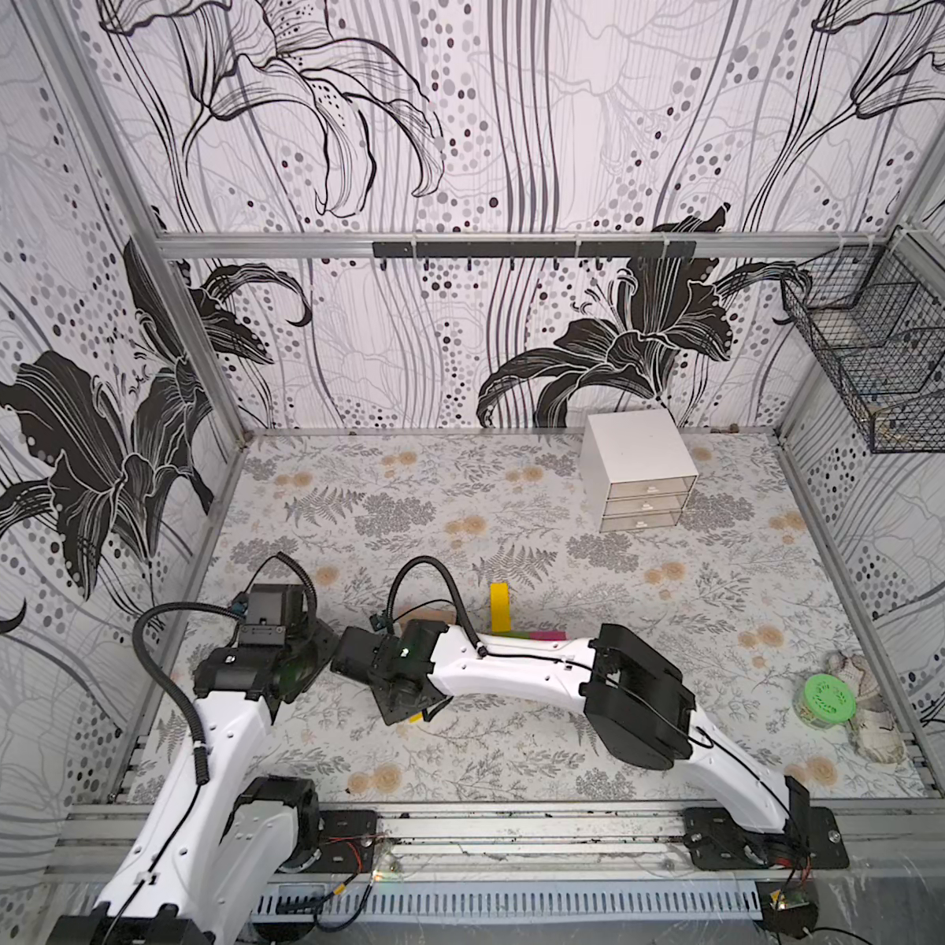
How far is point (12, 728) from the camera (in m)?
0.694
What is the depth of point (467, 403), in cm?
123.4
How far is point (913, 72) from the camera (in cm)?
77.4
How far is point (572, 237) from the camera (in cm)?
93.7
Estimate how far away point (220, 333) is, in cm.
108.2
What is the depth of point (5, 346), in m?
0.661
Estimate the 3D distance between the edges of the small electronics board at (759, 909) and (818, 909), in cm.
7.4
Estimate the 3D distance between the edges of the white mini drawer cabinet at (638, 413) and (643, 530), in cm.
21.7
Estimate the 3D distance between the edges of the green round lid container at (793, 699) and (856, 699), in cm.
8.4
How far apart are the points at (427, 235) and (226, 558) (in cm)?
66.7
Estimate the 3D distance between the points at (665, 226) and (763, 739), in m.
0.806
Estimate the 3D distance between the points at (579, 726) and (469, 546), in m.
0.361
